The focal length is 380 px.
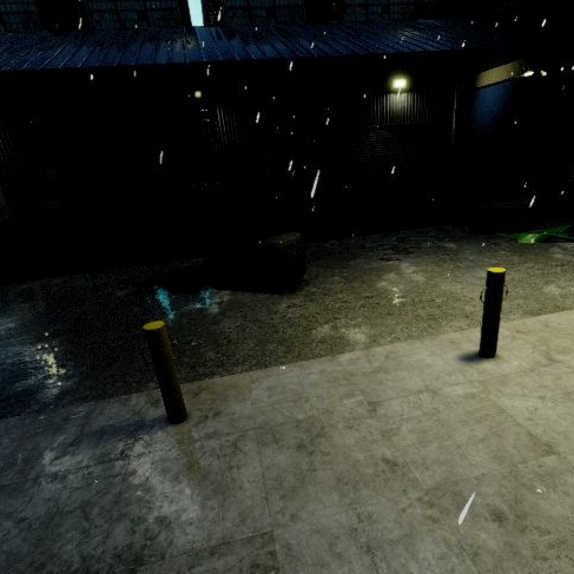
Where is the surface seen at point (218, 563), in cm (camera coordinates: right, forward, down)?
(-49, 262, 202)

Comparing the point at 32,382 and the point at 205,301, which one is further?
the point at 205,301

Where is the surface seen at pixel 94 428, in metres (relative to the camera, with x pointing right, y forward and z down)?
(-2.21, 4.35, 1.66)

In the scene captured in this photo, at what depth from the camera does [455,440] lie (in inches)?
138

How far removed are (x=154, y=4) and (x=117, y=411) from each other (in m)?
20.5

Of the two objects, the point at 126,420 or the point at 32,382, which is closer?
the point at 126,420

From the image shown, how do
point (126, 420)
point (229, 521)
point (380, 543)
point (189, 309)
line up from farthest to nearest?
1. point (189, 309)
2. point (126, 420)
3. point (229, 521)
4. point (380, 543)

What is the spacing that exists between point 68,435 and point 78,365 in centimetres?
221

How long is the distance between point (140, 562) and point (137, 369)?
351 centimetres

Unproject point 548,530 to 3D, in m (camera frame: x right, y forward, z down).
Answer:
(1.91, 2.54, 1.79)

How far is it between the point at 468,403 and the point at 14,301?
11.1m

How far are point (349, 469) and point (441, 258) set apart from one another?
7952 mm

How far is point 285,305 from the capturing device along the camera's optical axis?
25.8ft

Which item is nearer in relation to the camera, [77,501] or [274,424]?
[77,501]

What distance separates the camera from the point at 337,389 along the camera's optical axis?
4.54 metres

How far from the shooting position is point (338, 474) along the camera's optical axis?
328 cm

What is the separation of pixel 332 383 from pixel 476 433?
5.66 ft

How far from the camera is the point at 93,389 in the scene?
5.48m

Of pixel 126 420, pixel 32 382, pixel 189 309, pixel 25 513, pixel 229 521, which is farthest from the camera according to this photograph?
pixel 189 309

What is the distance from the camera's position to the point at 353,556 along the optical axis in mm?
2546

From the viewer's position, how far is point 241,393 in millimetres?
4704

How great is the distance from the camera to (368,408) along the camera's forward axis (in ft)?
13.5

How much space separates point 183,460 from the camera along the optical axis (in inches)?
145
